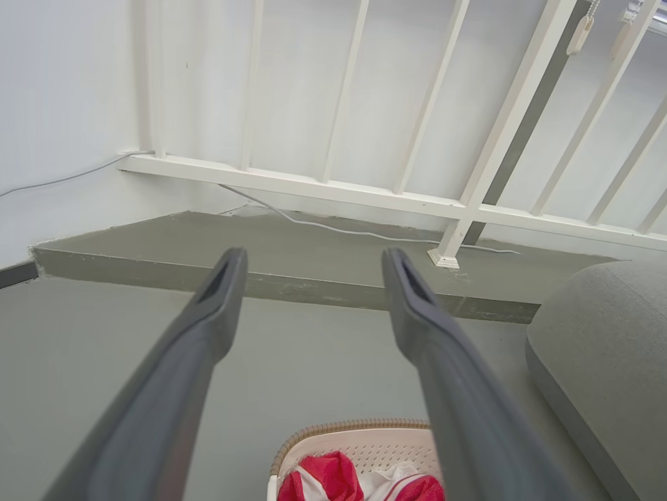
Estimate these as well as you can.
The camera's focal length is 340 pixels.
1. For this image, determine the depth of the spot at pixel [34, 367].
20.3 in
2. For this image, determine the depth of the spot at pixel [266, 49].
31.9 in
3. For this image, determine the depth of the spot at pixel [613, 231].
37.8 in
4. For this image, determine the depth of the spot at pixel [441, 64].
26.9 in
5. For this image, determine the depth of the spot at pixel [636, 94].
33.6 in
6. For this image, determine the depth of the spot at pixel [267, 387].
23.8 in
